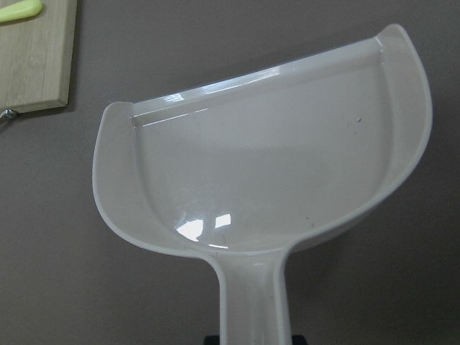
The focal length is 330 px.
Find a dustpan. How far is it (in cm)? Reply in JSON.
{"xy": [237, 172], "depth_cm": 27.8}
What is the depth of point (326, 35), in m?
0.33
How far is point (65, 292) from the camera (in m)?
0.31
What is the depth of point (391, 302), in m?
0.26
